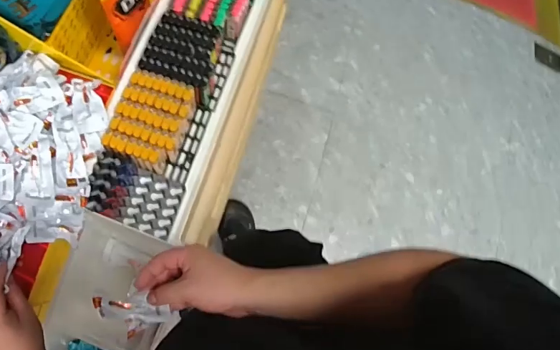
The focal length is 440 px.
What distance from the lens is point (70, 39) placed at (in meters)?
0.58

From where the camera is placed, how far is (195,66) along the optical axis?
58.7cm

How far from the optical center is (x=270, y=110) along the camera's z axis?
1559 millimetres

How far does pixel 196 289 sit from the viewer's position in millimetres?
454

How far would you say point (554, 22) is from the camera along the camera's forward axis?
1770mm

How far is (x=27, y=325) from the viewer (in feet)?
1.44

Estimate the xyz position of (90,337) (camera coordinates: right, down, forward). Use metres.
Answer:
(-0.306, 0.284, 0.655)

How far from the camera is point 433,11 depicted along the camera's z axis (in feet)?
5.72

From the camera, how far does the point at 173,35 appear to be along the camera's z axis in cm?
59.4

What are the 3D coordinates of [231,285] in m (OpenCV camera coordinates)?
(-0.048, 0.115, 0.445)

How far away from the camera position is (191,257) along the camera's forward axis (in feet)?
1.52
